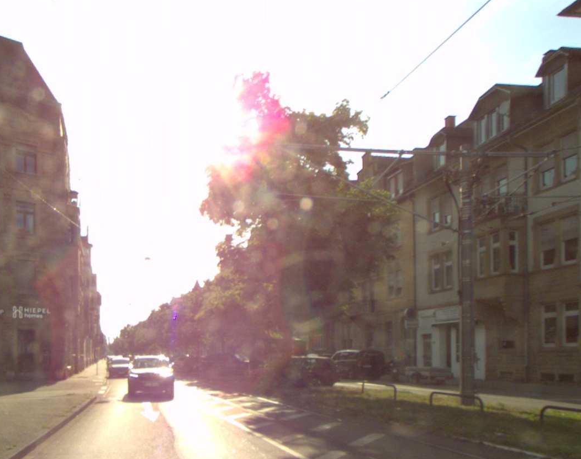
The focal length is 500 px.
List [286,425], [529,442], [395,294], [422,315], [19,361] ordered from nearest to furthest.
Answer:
[529,442] < [286,425] < [19,361] < [422,315] < [395,294]

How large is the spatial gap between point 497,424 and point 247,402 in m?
8.14

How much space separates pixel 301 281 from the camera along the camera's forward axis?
805 inches

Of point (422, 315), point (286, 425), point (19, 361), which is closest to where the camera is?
point (286, 425)

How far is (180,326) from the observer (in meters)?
43.4

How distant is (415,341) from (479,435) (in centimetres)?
2456

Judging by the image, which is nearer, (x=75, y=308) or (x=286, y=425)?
(x=286, y=425)

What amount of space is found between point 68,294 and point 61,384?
691 centimetres

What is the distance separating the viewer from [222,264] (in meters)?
23.7

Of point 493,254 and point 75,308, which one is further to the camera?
point 75,308

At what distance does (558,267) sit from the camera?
82.9ft

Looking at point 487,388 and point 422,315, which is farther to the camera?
point 422,315

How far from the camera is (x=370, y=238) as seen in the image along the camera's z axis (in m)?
20.8

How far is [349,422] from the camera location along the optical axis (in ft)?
39.4

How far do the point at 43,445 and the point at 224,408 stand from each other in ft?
26.3

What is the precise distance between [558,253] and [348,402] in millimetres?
14315

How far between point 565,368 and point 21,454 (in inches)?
926

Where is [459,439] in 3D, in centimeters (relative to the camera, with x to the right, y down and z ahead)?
(303, 383, 948)

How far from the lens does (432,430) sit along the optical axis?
10.8 metres

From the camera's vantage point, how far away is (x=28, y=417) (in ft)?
34.9

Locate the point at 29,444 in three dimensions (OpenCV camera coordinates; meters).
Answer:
(-4.34, 3.48, 7.24)

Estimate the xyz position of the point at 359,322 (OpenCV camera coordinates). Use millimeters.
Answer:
(5033, 7149, 40293)

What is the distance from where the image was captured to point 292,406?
1569cm
